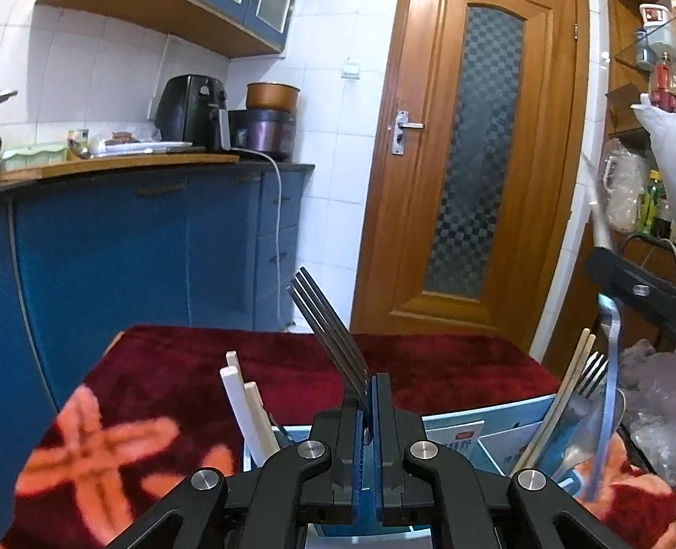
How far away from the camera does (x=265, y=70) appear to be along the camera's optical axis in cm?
138.5

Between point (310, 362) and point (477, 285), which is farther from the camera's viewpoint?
point (477, 285)

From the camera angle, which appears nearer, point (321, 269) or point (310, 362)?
point (310, 362)

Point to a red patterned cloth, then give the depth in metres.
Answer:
(167, 385), 0.295 metres

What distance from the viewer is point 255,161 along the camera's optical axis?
1022mm

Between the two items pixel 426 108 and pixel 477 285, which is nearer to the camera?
pixel 426 108

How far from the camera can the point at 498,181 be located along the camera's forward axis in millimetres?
1227

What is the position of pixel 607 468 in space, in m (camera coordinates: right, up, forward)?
(0.264, -0.192, 0.220)

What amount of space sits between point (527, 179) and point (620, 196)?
0.40 meters

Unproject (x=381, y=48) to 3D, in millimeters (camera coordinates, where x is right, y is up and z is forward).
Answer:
(157, 965, 1222)

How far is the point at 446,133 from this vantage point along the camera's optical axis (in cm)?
120.2

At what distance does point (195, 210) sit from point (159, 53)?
2.560 ft

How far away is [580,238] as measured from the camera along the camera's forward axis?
1143 millimetres

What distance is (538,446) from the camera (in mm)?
173

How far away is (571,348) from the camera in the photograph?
103.6cm

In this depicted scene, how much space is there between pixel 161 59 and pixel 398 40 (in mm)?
938

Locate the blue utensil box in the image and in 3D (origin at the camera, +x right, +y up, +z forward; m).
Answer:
[511,420], at (0.103, -0.087, 0.173)

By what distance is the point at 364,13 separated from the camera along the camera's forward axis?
1.19m

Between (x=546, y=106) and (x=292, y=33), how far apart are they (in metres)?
1.16
